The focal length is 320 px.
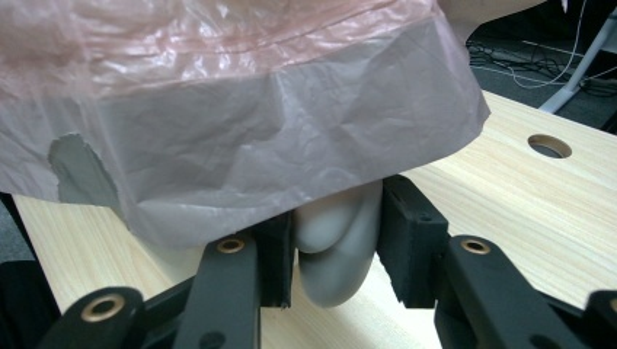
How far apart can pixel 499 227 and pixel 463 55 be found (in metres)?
0.303

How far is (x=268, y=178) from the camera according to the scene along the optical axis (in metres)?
0.067

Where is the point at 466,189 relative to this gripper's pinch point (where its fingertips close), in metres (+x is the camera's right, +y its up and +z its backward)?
(0.169, -0.008, -0.239)

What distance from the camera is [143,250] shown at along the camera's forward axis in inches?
11.83

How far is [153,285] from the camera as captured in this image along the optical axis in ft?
0.901

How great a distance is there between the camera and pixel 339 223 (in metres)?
0.082

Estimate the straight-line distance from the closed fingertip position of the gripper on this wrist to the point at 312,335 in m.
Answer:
0.176

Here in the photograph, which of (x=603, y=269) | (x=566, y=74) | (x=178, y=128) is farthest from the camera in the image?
(x=566, y=74)

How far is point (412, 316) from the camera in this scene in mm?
254

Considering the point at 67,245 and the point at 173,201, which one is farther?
the point at 67,245

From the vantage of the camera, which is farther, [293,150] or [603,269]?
[603,269]

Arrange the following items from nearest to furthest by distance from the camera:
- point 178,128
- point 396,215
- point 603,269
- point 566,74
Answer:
point 178,128
point 396,215
point 603,269
point 566,74

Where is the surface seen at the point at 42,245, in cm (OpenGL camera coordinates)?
(-26.0, -6.9, -30.8)

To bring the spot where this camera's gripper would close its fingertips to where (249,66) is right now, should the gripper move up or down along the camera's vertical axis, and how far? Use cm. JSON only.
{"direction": "up", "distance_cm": 2.9}

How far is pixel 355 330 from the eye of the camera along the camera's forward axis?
0.246 m

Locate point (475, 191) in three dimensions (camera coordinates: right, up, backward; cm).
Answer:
(18.7, -1.8, -35.0)

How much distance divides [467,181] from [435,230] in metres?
0.326

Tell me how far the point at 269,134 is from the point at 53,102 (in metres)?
0.046

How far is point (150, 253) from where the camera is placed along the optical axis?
29.8 cm

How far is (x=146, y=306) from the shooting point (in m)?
0.061

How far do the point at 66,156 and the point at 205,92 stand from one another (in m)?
0.039

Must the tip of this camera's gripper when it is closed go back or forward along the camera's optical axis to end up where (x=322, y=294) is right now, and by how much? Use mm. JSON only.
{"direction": "back", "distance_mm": 21}

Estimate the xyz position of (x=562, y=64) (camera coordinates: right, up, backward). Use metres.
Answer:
(1.472, 0.638, -1.805)

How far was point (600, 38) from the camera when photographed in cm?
147.3

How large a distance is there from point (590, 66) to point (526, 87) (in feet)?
0.879

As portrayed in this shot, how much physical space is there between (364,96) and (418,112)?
0.013 meters

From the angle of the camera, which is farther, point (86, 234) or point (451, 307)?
point (86, 234)
